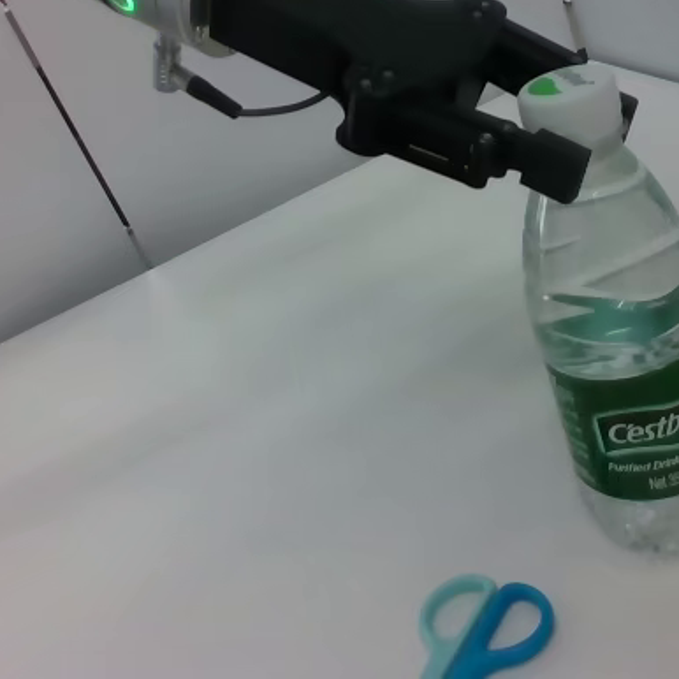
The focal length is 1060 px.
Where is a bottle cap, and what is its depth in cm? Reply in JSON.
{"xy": [570, 102], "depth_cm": 32.9}
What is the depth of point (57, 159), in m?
0.804
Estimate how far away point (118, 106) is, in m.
0.811
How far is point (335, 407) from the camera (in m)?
0.561
